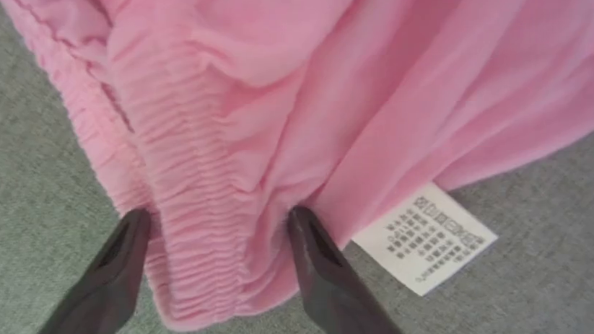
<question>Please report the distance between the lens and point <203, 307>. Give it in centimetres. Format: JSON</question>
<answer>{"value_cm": 10.3}</answer>
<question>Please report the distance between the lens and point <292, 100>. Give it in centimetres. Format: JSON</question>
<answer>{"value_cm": 9.6}</answer>
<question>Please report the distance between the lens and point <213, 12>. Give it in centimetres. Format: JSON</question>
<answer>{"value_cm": 8.4}</answer>
